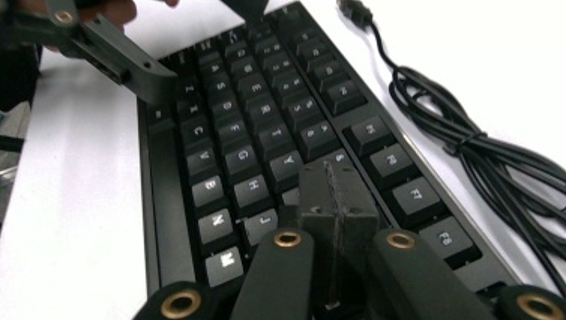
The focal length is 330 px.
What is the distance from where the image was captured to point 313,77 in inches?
7.19

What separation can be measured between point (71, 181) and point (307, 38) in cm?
17.0

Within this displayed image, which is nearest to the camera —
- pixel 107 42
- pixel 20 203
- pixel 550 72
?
pixel 107 42

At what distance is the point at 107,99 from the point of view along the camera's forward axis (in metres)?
0.24

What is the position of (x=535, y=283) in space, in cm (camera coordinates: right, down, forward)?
(9.3, 4.6, 11.7)

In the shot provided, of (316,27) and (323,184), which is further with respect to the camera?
(316,27)

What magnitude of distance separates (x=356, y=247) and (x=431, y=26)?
20.0 centimetres

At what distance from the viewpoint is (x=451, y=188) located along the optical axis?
14.7 cm

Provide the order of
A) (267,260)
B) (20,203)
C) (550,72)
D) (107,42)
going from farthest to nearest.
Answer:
(20,203)
(550,72)
(107,42)
(267,260)

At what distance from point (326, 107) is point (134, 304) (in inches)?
5.10

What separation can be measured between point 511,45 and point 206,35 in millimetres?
213

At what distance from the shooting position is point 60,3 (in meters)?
0.15

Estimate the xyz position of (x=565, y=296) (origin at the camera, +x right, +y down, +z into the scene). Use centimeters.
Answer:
(9.7, 4.7, 10.9)

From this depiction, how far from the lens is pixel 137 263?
15.9 cm

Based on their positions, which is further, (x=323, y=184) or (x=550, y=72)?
(x=550, y=72)

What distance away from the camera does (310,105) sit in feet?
0.55

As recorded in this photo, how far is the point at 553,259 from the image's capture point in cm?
11.9

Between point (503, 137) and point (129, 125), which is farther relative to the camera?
point (129, 125)

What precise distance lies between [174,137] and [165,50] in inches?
4.60

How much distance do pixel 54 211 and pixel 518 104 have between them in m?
0.26

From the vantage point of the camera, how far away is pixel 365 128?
149 mm

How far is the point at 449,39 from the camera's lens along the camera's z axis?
205 mm

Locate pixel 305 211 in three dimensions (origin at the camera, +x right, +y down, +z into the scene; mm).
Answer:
(5, 11, 71)
